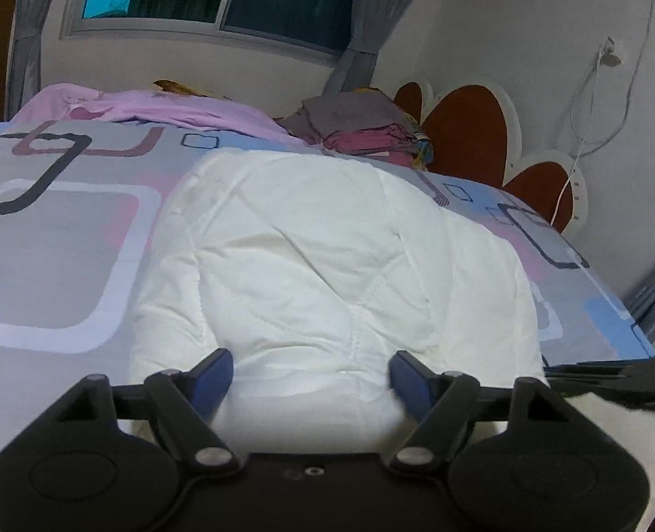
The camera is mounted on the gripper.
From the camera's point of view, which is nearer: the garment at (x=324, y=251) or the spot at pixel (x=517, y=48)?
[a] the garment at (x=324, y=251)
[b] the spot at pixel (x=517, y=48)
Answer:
[a]
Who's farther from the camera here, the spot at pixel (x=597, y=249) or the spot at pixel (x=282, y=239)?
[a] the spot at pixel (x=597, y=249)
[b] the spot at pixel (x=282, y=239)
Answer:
[a]
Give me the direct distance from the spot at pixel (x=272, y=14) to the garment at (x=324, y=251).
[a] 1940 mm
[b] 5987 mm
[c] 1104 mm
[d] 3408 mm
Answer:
[a]
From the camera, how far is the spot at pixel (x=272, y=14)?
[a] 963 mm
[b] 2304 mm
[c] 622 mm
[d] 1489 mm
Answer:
[d]
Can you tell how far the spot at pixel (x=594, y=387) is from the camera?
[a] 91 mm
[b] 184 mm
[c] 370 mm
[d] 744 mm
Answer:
[b]
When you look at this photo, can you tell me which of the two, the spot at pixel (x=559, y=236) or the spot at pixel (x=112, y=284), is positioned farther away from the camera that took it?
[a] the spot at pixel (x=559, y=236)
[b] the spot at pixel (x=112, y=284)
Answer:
[a]
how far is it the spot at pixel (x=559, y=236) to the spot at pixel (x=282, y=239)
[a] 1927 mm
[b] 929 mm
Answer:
[b]
